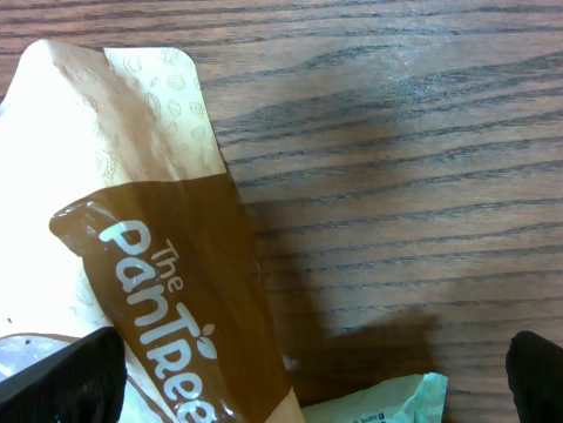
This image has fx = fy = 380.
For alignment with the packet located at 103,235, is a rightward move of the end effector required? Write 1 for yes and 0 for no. 0
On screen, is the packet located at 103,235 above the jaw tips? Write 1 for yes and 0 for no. 1.
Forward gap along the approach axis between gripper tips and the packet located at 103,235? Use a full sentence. Only counting the approach direction, the packet located at 103,235 is forward of the fingertip plane by 0.006 meters.
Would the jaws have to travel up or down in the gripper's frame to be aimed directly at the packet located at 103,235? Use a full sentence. To aim directly at the packet located at 103,235, the end effector must shift, in its own frame, up.
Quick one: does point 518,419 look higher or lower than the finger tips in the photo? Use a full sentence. Point 518,419 is lower in the photo.
